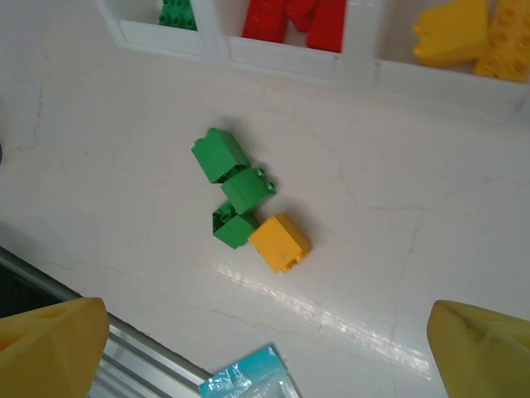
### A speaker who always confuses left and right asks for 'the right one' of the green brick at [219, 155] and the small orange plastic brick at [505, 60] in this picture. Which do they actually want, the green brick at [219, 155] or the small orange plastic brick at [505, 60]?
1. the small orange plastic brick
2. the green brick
2.

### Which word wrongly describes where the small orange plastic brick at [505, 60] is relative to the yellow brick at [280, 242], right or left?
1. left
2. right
1.

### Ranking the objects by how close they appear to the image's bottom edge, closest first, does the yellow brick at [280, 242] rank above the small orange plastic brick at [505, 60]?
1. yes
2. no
1.

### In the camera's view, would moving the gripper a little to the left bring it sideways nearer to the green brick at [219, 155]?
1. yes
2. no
1.

